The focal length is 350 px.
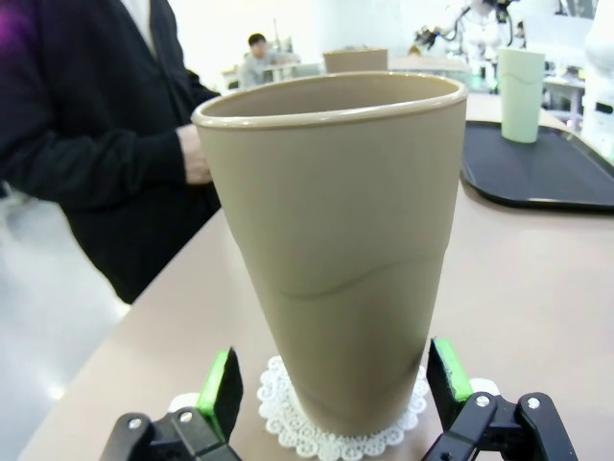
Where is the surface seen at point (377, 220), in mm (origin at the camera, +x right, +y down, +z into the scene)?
(17, -4, 84)

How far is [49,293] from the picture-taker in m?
1.723

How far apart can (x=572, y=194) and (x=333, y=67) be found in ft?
1.104

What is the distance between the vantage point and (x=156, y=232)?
0.528 meters

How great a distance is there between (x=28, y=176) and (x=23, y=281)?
2218 millimetres

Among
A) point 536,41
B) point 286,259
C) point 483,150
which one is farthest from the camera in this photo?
point 536,41

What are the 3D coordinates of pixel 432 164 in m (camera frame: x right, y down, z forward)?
(0.031, -0.018, 0.082)

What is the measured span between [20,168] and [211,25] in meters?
4.681

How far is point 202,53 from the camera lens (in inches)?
169.68

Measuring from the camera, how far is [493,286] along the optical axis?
9.45 inches

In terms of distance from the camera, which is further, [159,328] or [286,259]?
[159,328]

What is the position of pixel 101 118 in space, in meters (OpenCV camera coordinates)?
(-0.309, -0.177, 0.446)

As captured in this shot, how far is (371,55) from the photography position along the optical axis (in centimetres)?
38.0

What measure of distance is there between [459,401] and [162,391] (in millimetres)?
184

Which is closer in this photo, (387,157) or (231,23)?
(387,157)

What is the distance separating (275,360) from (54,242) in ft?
9.510

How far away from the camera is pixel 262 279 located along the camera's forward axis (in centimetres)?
11.0

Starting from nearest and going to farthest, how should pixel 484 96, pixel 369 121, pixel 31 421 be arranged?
pixel 369 121
pixel 484 96
pixel 31 421

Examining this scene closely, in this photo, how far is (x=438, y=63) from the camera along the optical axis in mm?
2045

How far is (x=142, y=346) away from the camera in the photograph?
0.237 meters

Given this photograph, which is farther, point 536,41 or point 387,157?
point 536,41

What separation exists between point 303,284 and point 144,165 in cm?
44.3

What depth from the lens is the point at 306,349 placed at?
0.391ft
